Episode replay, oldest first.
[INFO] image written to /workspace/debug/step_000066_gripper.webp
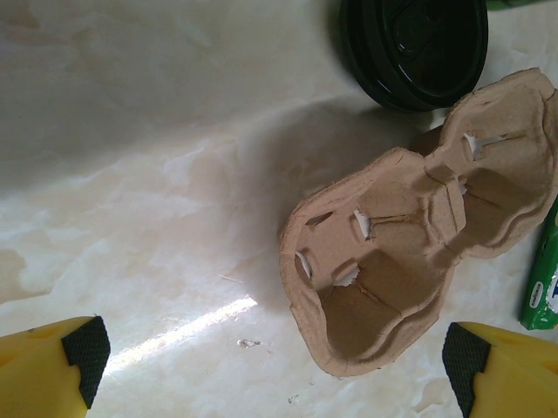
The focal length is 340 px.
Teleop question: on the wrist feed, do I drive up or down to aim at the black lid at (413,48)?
Up.
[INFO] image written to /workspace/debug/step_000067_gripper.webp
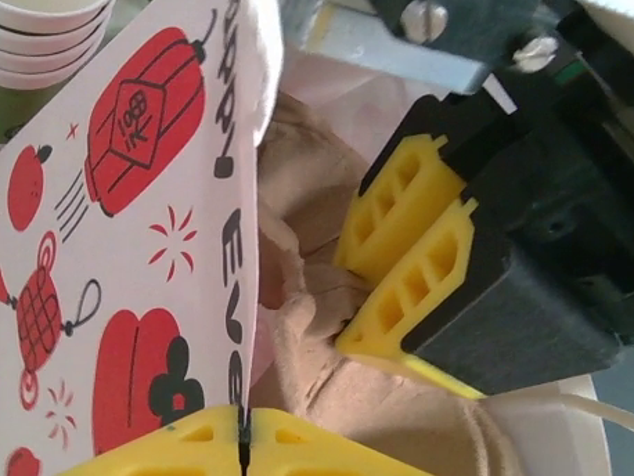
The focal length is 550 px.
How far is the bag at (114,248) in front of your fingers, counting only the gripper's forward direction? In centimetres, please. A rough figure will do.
6 centimeters.
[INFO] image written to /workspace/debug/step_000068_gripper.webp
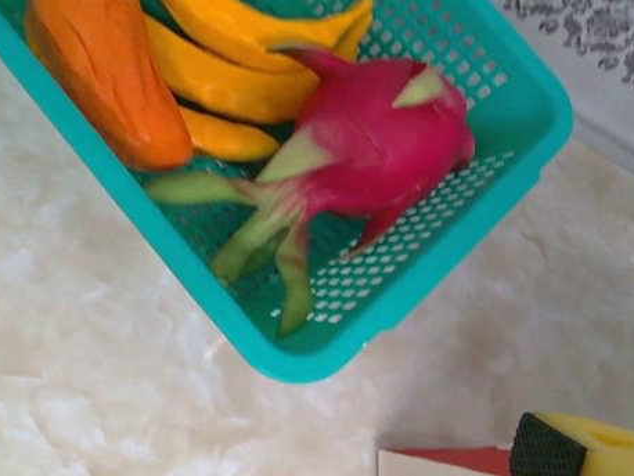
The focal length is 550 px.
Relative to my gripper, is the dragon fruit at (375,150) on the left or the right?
Right.
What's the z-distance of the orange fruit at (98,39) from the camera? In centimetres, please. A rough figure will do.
29 centimeters.
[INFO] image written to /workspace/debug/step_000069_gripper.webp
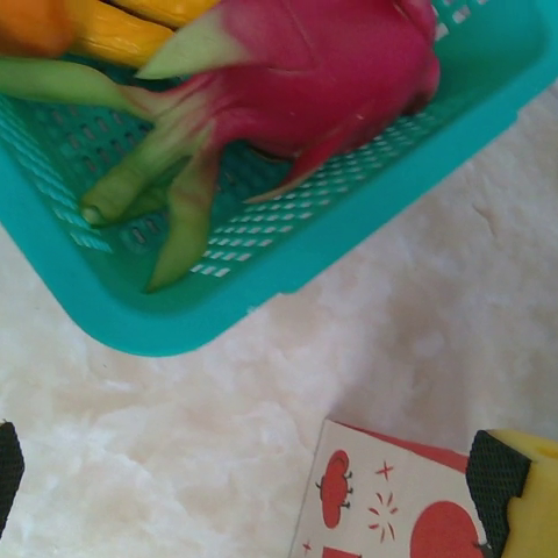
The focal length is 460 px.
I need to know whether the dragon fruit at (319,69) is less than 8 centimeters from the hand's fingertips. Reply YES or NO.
NO.
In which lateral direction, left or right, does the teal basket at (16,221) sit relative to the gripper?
Left.
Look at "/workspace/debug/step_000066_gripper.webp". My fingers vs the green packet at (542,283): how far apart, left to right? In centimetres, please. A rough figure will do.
Right 23 centimeters.
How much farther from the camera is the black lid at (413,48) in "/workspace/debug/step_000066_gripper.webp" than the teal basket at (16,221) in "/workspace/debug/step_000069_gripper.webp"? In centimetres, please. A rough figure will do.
5 centimeters.
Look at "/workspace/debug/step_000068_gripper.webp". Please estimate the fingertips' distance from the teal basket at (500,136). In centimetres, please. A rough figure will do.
33 centimeters.
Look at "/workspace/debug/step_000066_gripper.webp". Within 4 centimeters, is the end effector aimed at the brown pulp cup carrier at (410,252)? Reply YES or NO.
NO.
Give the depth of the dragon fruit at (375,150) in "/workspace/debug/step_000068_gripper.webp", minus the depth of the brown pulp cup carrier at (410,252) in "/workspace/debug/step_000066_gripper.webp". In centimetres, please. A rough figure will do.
9 centimeters.
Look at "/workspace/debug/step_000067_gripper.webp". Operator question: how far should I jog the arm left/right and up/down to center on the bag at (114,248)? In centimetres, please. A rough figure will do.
Left 3 centimeters, up 1 centimeter.
